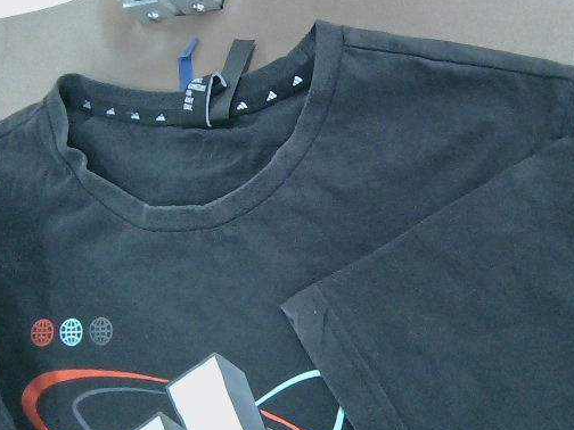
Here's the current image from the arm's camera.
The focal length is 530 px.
If I'm looking through this camera, how far away is point x=344, y=220?
A. 70 mm
B. 145 mm
C. 300 mm
C. 300 mm

Is the separation between point x=231, y=290 and the camera under 200 mm?
A. Yes
B. No
B. No

What distance is point x=404, y=112 from the camera at?
A. 297 mm
B. 156 mm
C. 82 mm
D. 564 mm
A. 297 mm

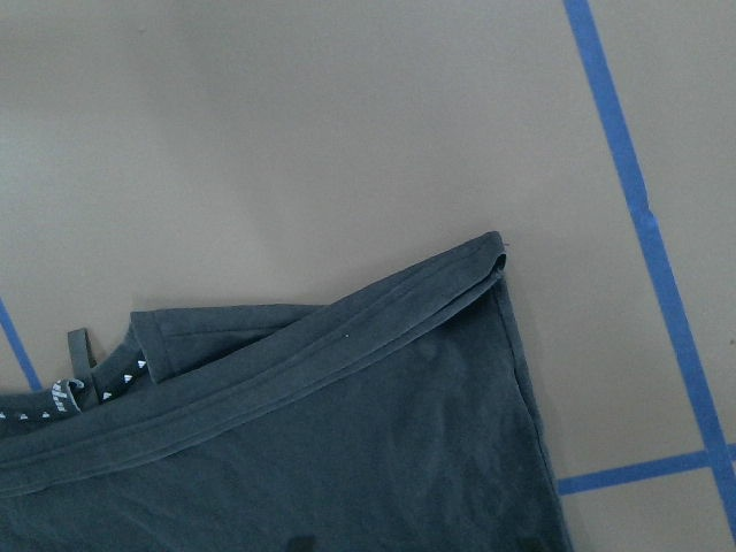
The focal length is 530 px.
If I'm looking through this camera, how far away is point x=516, y=299?
A. 277 mm
B. 152 mm
A. 277 mm

Is the separation between point x=54, y=208 and the camera under 600 mm?
A. Yes
B. No
A. Yes

What distance is point x=366, y=522 from the camera at?
A. 321 mm
B. 540 mm
C. 908 mm
A. 321 mm

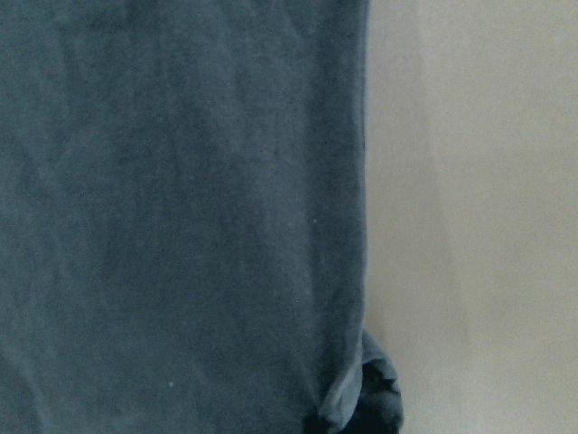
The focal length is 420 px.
If I'm looking through this camera, how far away is point x=62, y=132?
A. 87 mm
B. 182 mm
B. 182 mm

Is the separation between point x=414, y=274 and the camera under 200 mm?
A. Yes
B. No
A. Yes

What distance is point x=277, y=47 from the camera at?
A. 99 mm
B. 163 mm
B. 163 mm

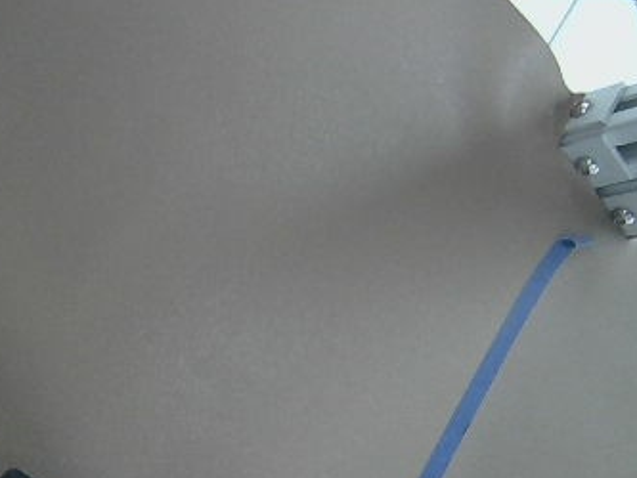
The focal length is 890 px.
If I'm looking through this camera, how far away is point x=213, y=138?
A. 710 mm
B. 1070 mm
C. 312 mm
D. 471 mm
C. 312 mm

Is the separation between point x=184, y=43 and the camera under 500 mm?
A. No
B. Yes
B. Yes

What distance is point x=257, y=31 from the camera at?
A. 215 mm
B. 141 mm
C. 330 mm
C. 330 mm

